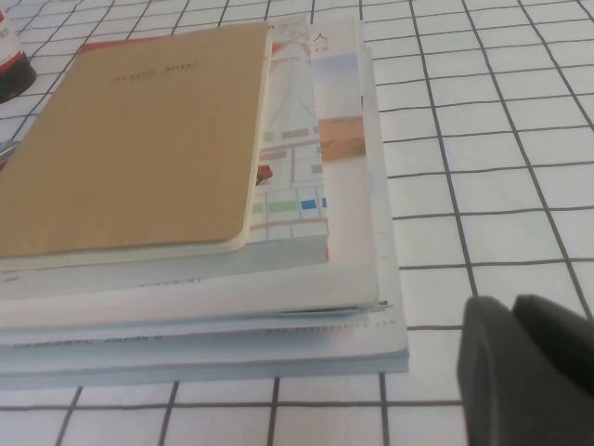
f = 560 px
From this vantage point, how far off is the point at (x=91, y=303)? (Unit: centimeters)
28.4 cm
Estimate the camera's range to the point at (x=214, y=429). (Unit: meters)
0.264 m
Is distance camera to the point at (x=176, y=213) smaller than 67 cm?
yes
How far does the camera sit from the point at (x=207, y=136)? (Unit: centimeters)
35.1 cm
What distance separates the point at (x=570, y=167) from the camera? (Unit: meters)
0.350 m
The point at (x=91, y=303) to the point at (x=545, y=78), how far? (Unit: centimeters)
36.2 cm
